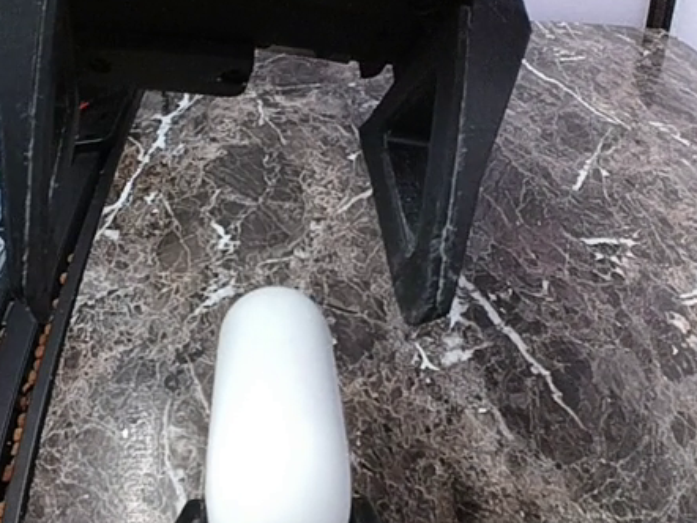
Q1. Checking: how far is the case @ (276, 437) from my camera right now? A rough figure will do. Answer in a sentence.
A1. The case @ (276, 437) appears at a camera distance of 9 cm.

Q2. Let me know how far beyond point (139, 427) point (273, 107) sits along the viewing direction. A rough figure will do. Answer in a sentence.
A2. The additional distance from the camera to point (273, 107), beyond point (139, 427), is 22 cm.

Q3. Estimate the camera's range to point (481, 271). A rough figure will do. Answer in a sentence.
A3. The z-distance from the camera to point (481, 271) is 29 cm.

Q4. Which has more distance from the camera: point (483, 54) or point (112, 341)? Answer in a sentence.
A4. Of point (112, 341) and point (483, 54), the one with the larger depth is point (112, 341).

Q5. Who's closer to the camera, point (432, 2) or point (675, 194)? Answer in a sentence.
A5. Out of point (432, 2) and point (675, 194), closest to the camera is point (432, 2).

